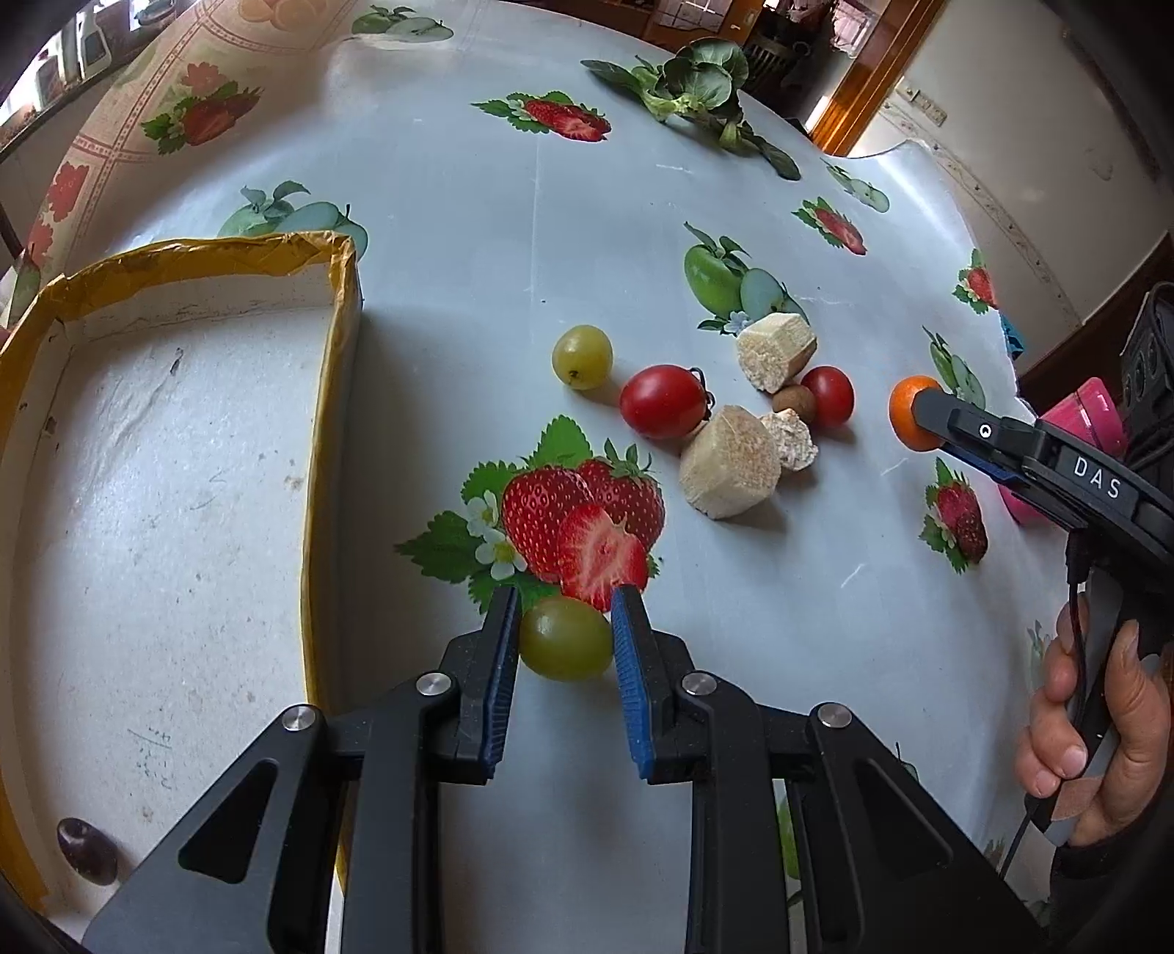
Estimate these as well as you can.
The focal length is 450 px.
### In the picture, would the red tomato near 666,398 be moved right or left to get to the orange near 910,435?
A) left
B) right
B

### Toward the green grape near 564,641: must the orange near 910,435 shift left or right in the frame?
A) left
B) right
A

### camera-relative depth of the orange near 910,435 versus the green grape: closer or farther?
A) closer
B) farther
B

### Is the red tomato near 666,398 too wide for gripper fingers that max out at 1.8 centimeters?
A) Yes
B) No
A

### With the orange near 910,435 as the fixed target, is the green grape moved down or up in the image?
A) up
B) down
A

